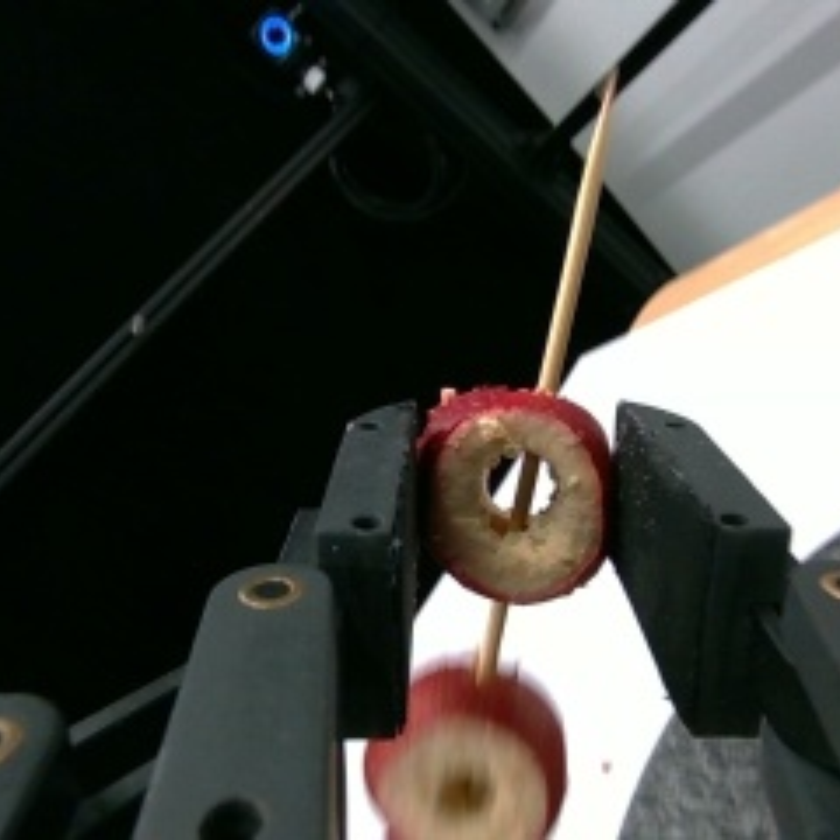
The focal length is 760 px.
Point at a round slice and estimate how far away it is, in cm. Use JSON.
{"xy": [467, 778], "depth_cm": 10.8}
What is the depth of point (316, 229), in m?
1.443
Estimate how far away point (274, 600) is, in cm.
6.7
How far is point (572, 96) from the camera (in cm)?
164.2
